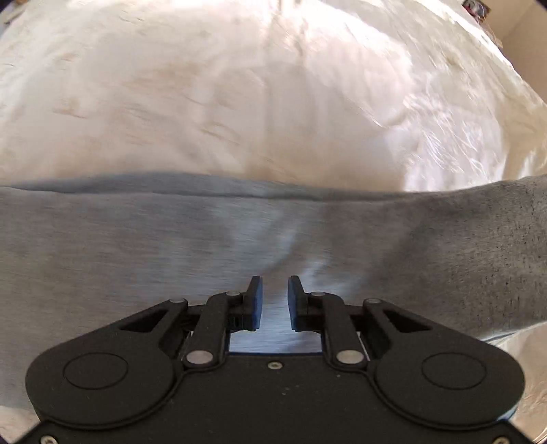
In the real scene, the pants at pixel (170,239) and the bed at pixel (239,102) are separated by 15 centimetres, point to point.
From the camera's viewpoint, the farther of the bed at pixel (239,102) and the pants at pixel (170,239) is the bed.
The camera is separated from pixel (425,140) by 26 centimetres.
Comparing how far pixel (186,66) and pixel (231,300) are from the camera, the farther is pixel (186,66).
